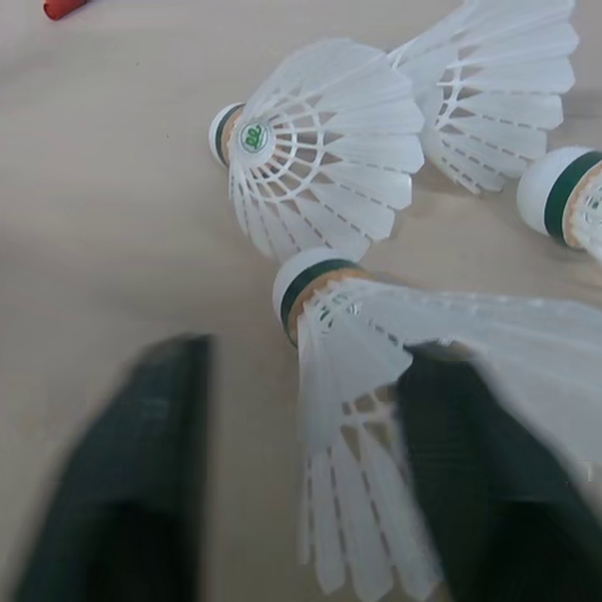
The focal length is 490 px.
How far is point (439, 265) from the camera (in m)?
0.159
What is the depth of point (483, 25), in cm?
16.1
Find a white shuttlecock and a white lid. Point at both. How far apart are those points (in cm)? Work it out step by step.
White shuttlecock: pixel (320, 151), depth ≈ 15.9 cm
White lid: pixel (541, 176), depth ≈ 14.2 cm
Offset across the image ≈ 6.3 cm
Depth offset = 15.9 − 14.2 = 1.7 cm
Total distance = √(offset across the image² + depth offset²) = √(6.3² + 1.7²) = 6.5 cm
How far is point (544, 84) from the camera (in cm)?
16.5
